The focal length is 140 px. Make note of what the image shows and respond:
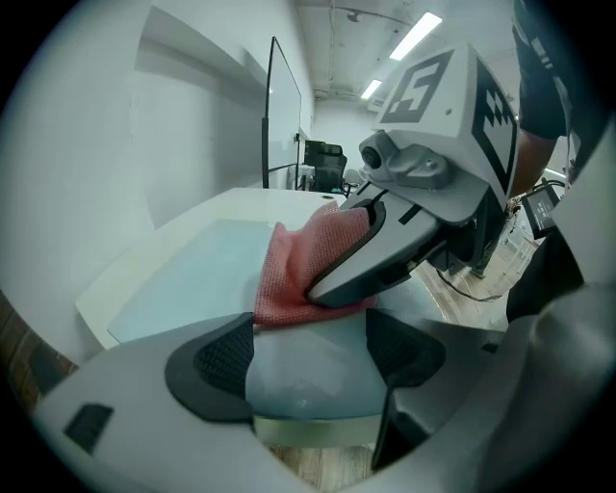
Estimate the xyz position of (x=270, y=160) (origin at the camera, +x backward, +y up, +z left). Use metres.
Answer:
(-0.852, 0.546, 0.254)

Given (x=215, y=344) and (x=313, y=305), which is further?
(x=313, y=305)

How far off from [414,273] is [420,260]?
94 mm

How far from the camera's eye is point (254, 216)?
39.8cm

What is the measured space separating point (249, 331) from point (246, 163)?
137.5 cm

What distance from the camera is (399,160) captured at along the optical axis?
0.094 meters

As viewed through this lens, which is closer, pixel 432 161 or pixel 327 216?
pixel 432 161

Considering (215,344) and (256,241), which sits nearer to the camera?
(215,344)

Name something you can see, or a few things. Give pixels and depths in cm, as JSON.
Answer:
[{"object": "dark-framed panel", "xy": [283, 125], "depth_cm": 97.1}, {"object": "cloth", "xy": [299, 271], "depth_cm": 12.3}, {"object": "board", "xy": [203, 271], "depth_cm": 13.5}]

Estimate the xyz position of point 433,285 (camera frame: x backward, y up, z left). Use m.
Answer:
(-1.276, -0.461, -1.363)

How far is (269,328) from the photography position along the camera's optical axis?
0.098 m

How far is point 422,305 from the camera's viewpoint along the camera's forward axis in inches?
4.85

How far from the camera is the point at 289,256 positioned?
0.127 m

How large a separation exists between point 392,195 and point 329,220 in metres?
0.056

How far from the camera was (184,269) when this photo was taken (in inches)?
5.15

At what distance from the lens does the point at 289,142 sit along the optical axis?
1245mm

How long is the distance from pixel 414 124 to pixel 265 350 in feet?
0.589

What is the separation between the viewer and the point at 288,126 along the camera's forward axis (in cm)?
111.7
